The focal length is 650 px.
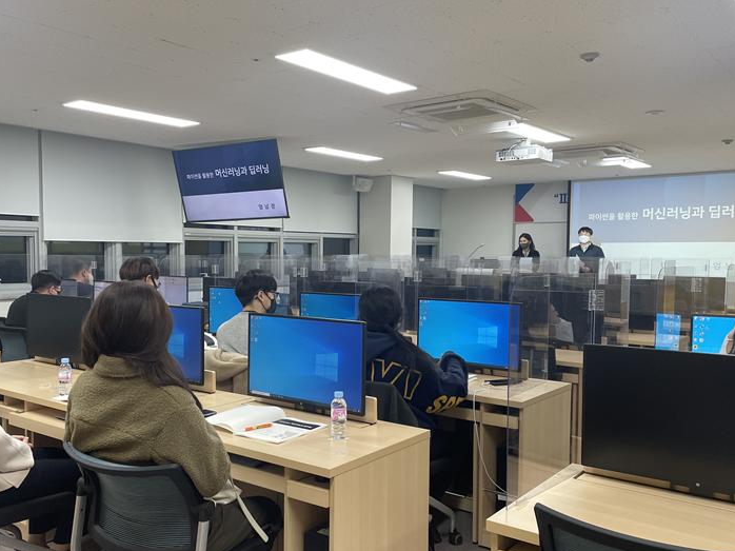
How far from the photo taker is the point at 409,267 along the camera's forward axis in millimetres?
6987

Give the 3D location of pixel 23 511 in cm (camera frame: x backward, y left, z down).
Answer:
(-229, 125, 86)

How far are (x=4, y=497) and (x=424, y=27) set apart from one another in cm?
300

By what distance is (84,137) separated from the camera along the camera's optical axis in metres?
7.02

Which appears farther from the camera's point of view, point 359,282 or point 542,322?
point 359,282

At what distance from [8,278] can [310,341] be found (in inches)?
197

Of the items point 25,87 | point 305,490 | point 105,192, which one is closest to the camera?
point 305,490

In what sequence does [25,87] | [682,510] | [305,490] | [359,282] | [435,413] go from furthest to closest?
[359,282] → [25,87] → [435,413] → [305,490] → [682,510]

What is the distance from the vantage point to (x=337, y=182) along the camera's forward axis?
10562 millimetres

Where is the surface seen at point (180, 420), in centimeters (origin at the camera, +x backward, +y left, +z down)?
(-178, 52, 40)

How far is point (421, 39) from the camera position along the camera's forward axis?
3787mm

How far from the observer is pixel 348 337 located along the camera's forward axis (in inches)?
94.7

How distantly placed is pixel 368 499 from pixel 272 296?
5.82 feet

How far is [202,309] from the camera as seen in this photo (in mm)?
2794

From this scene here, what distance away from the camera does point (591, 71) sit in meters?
4.50

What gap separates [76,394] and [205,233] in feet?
22.8

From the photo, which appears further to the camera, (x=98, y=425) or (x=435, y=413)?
(x=435, y=413)

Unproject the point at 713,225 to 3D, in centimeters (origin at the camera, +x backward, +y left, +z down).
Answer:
(-1047, -543, -77)

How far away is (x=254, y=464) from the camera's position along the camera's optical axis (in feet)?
7.24

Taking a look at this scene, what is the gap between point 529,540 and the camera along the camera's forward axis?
1562 millimetres

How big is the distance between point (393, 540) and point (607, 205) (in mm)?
10226

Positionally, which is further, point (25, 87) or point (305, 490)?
point (25, 87)

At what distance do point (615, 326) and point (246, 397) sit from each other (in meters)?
2.24
